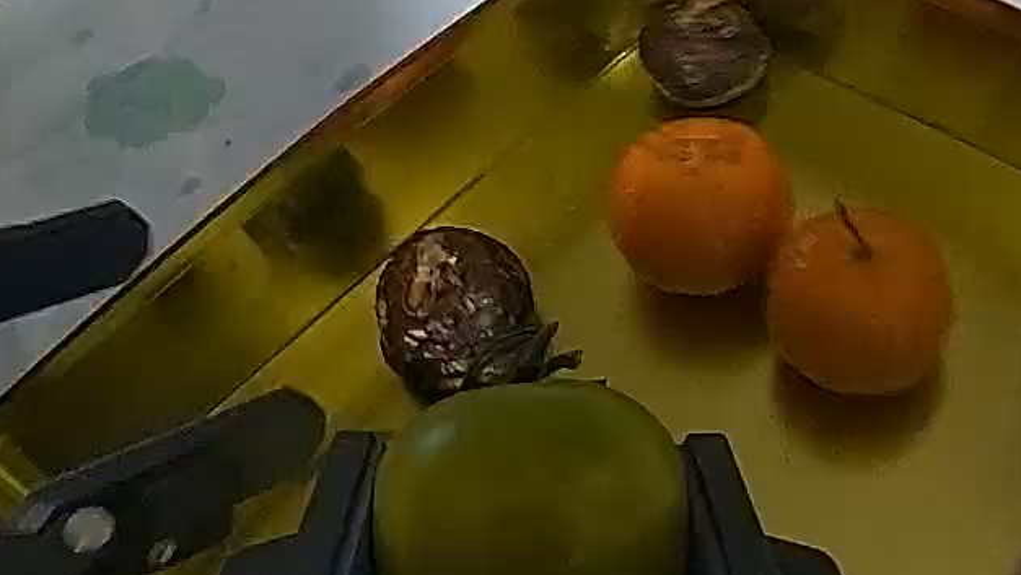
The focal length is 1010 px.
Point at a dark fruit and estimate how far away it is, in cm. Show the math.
Location: (699, 51)
Endpoints: (649, 77), (757, 28)
Size in pixels = √((757 - 649)² + (77 - 28)²) = 119 px
Actual size ≈ 3.3 cm
Depth = focal length · actual size / size in pixels = 1010 · 3.3 / 119 = 28.0 cm
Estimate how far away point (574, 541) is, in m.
0.098
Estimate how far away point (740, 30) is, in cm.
26.5
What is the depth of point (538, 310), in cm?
24.3
